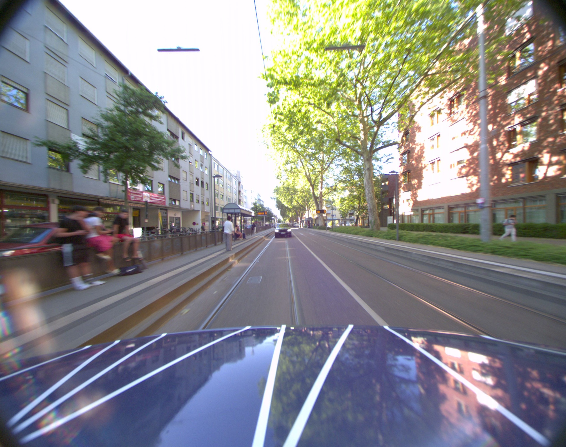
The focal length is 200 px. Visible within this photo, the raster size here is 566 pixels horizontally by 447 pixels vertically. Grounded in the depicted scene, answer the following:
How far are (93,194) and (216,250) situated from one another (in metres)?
11.2

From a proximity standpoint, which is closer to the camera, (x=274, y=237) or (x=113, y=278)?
(x=113, y=278)

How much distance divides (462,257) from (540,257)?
6.16 feet

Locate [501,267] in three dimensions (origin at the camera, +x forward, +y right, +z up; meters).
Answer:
(5.75, 6.30, -1.22)

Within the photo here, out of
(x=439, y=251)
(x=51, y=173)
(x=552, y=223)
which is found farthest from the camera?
(x=552, y=223)

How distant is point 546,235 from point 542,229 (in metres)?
0.43

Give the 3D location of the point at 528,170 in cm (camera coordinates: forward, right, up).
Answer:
(1554, 1911, 431)

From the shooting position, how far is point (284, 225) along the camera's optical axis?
80.9 ft

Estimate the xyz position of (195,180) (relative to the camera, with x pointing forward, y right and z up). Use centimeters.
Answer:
(3055, -1368, 691)

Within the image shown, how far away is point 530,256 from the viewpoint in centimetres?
618

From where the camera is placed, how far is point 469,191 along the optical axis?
66.8ft

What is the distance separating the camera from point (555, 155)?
13929 mm

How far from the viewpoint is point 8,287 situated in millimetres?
3304

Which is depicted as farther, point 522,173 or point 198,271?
point 522,173

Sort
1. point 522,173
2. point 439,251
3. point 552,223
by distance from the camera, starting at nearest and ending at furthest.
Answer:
1. point 439,251
2. point 552,223
3. point 522,173

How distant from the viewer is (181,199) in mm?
26395

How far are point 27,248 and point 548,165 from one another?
96.3ft

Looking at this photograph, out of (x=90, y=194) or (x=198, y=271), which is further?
(x=90, y=194)

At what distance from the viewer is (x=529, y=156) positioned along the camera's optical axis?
606 inches

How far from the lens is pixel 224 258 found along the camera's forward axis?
26.3ft

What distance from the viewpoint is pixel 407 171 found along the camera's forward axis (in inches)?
1205

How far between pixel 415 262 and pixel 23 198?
2115cm

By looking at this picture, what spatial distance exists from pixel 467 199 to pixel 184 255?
26.6m
